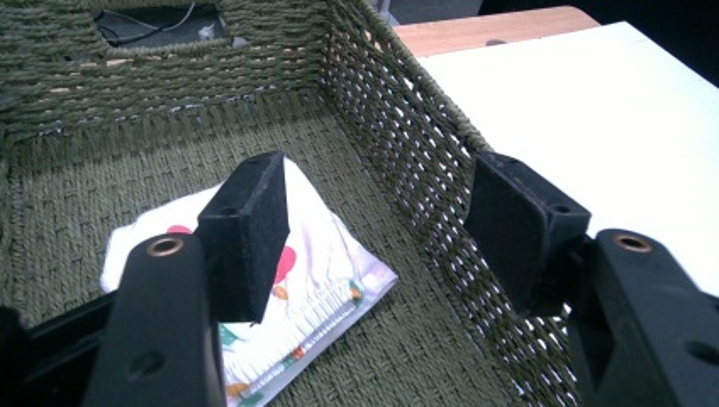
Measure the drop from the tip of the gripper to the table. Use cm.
16.4 cm.
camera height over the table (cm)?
24.8 cm.
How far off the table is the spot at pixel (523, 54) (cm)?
0.0 cm.
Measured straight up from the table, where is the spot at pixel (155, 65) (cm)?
6.1 cm.
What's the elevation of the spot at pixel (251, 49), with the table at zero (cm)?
6.3 cm.
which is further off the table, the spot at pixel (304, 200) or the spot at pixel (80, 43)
The spot at pixel (80, 43).
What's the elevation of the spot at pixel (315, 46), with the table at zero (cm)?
5.8 cm.
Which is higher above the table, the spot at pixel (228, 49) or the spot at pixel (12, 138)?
The spot at pixel (228, 49).
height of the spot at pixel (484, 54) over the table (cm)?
0.0 cm.
